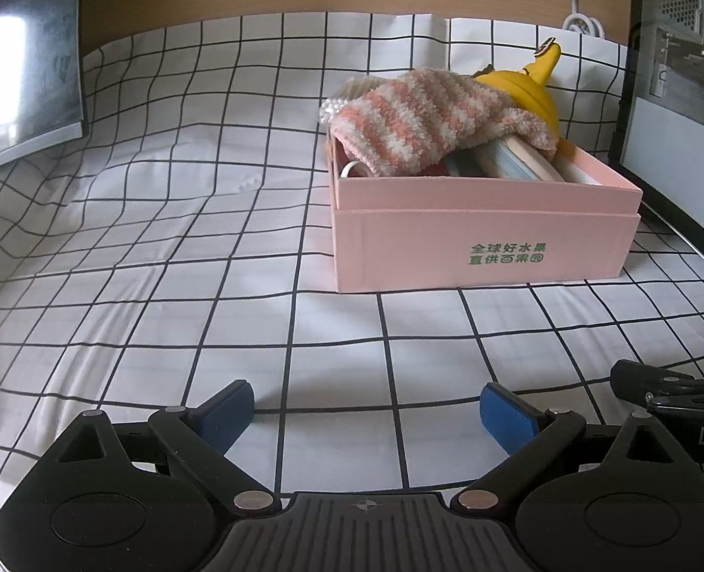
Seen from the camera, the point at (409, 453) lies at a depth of 0.15 m.
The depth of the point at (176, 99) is 0.36 m.
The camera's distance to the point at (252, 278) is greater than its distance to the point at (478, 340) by 0.05 m.
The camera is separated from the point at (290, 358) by 0.20 m.
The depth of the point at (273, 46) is 0.37 m.
